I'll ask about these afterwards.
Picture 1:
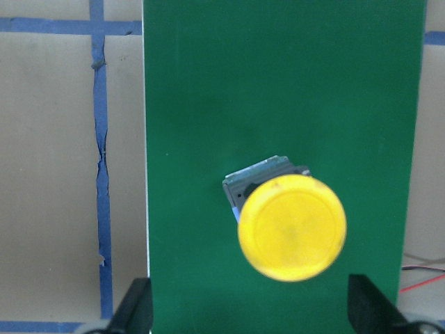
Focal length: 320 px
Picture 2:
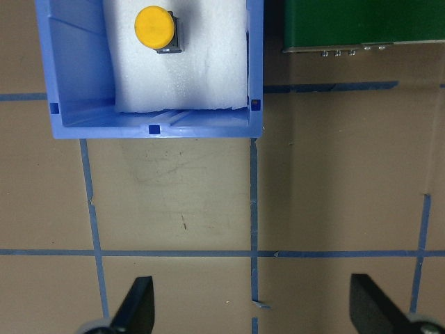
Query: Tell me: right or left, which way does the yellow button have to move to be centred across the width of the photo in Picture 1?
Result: Left.
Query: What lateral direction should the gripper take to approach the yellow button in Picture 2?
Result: Left.
